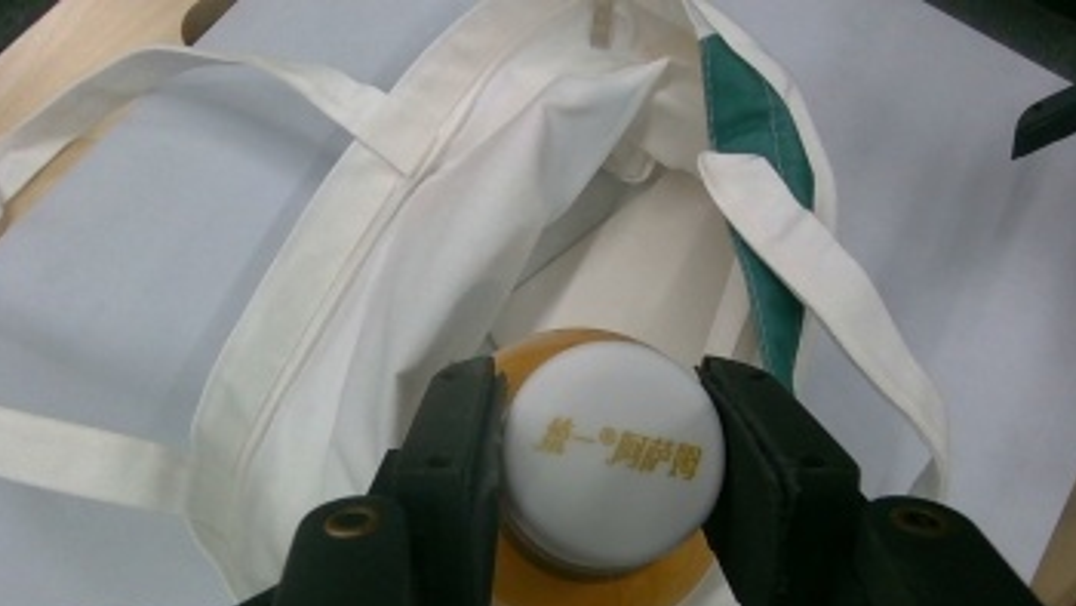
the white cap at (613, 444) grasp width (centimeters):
3
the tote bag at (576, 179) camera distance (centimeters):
27
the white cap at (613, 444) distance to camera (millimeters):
89
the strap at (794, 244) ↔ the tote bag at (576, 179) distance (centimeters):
9
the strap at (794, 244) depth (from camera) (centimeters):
23
